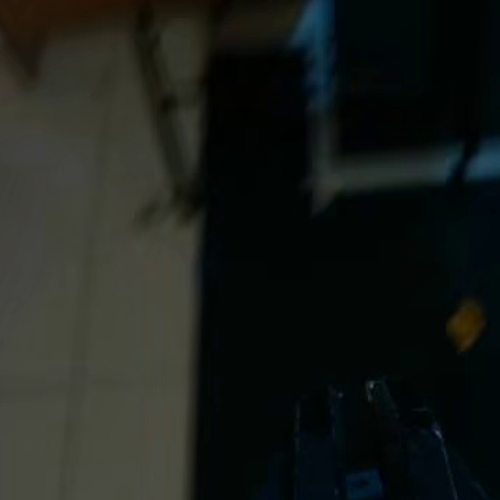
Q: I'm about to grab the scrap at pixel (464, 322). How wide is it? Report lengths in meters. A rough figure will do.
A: I'd estimate 0.05 meters.
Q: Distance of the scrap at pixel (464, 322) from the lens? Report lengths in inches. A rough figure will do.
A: Looks like 30 inches.
